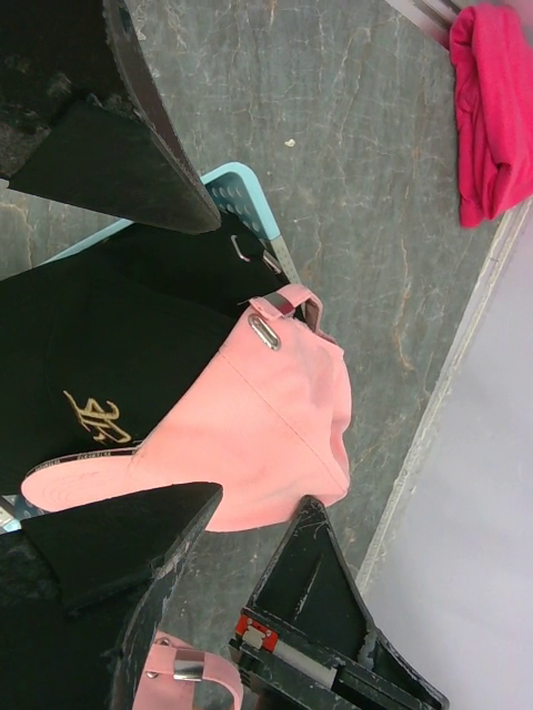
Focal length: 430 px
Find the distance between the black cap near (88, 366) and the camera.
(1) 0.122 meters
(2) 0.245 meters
2
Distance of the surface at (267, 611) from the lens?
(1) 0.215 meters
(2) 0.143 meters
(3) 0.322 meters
1
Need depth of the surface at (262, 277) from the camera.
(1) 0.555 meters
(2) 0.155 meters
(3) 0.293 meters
3
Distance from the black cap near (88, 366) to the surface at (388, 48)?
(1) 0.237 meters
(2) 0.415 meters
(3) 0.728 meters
2
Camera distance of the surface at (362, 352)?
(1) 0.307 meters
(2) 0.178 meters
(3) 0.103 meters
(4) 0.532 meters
4
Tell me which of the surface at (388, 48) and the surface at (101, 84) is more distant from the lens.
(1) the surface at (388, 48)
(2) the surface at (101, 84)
1
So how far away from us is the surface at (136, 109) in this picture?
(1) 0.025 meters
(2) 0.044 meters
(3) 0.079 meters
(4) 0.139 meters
3
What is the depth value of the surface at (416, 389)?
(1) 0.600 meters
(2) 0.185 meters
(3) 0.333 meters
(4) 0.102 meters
1
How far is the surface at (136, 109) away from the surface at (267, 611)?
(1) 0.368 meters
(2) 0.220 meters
2
